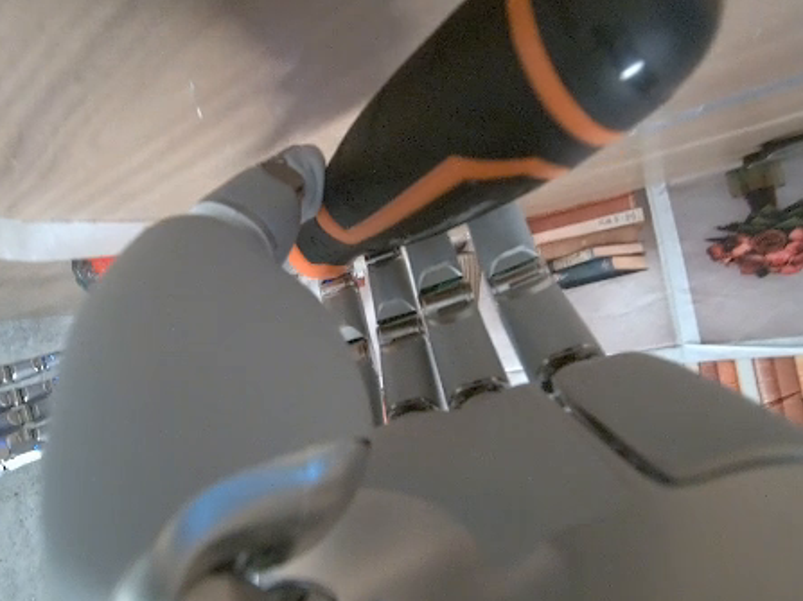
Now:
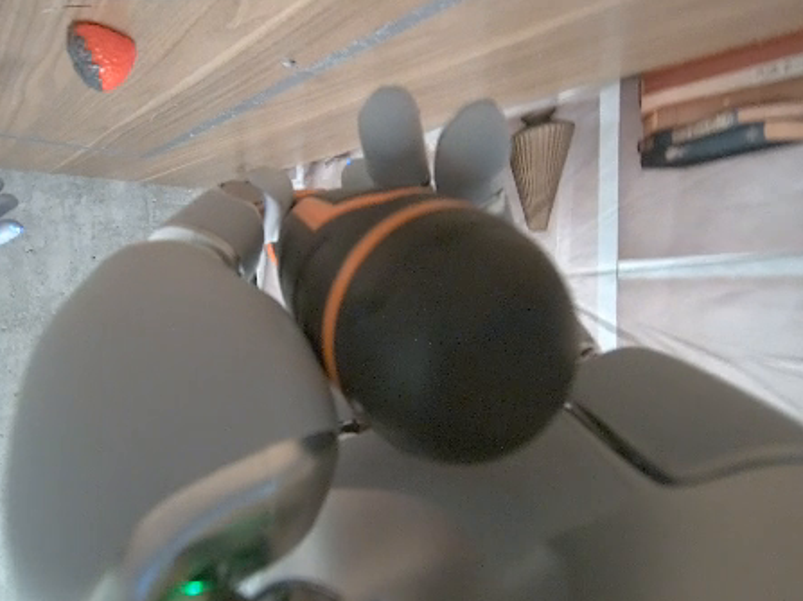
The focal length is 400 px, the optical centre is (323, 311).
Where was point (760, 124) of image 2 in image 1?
[609, 258]
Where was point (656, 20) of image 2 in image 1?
[528, 201]
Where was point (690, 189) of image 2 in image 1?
[574, 304]
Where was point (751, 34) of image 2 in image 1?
[590, 199]
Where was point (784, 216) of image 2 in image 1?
[639, 322]
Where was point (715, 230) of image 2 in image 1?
[598, 334]
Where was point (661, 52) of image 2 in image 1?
[535, 210]
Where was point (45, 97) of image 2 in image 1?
[24, 286]
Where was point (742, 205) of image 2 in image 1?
[611, 315]
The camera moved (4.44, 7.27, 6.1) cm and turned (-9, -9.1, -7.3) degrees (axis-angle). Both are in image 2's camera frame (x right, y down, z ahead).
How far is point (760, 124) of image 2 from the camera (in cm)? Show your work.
Match in image 1: (609, 258)
Lens distortion: small, but non-square pixels can throw off triangulation
Depth by eye: about 36.2 cm
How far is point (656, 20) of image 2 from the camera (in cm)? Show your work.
Match in image 1: (528, 201)
Lens distortion: small, but non-square pixels can throw off triangulation
Depth by eye: about 32.8 cm
